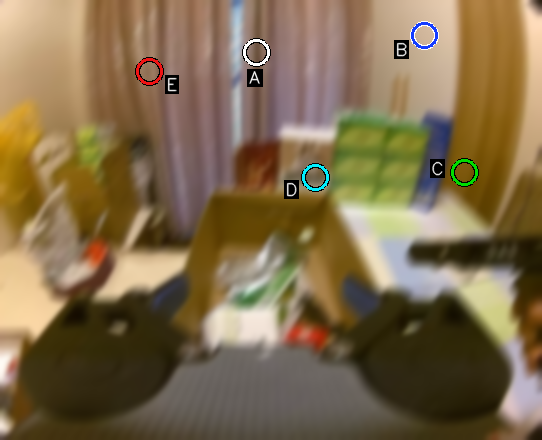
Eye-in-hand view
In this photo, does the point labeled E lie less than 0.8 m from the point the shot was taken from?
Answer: No.
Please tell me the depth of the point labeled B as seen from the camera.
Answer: Roughly 0.668 m from the viewpoint.
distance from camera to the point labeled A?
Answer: Approximately 1.206 m.
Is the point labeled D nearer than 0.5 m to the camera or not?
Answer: No.
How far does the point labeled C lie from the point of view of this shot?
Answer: Approximately 0.745 m.
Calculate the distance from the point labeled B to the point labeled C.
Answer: Close to 0.582 m.
